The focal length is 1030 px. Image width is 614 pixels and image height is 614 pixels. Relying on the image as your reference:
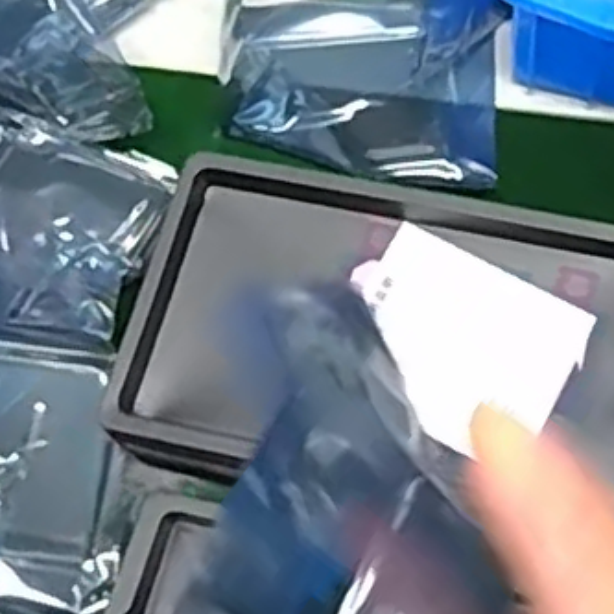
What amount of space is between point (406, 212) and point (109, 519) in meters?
0.13

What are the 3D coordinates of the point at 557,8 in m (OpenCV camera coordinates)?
(0.081, -0.096, 0.319)

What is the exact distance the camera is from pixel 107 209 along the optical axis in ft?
1.21

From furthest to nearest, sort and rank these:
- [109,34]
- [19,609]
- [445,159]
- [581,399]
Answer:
[109,34]
[445,159]
[19,609]
[581,399]

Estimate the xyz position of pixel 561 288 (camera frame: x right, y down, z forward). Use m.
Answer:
(0.079, -0.005, 0.313)

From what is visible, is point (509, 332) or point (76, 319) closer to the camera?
point (509, 332)

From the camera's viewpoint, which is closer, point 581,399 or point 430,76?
point 581,399

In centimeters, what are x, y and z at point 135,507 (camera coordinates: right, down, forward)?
(-5.3, 6.2, 33.9)

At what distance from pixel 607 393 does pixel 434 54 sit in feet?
0.51

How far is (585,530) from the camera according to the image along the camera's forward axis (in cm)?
12.3

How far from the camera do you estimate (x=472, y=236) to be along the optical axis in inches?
12.66

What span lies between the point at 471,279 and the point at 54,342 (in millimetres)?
141

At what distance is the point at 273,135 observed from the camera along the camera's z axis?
0.38m

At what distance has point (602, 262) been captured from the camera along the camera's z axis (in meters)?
0.31

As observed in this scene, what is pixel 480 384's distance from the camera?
308mm

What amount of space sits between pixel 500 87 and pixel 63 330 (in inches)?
7.11

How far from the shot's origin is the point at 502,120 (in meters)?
0.38

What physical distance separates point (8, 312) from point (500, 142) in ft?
0.60

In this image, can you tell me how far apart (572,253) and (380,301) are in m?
0.06

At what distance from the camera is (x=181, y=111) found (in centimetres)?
38.5

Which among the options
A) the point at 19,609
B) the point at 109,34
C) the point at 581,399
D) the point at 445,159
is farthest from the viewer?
the point at 109,34

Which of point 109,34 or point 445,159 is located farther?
point 109,34

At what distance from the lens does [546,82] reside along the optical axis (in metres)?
0.37
